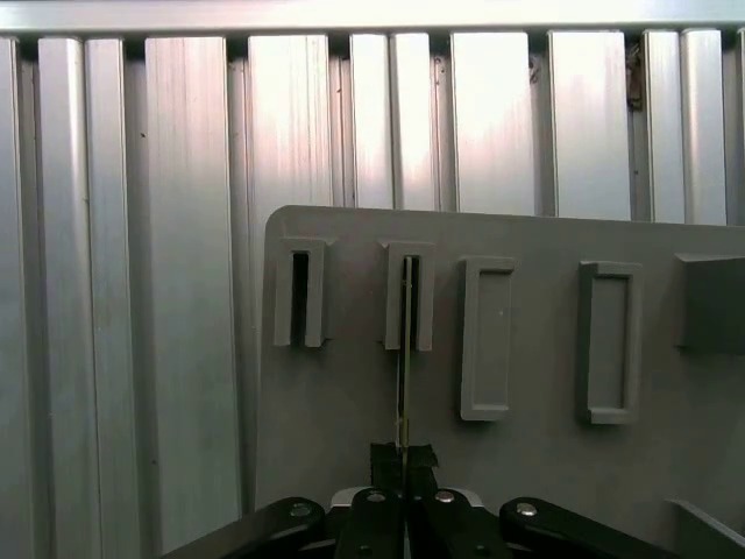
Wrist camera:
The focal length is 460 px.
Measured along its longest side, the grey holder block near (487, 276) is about 57 mm.
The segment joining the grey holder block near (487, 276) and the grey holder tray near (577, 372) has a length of 51 mm.
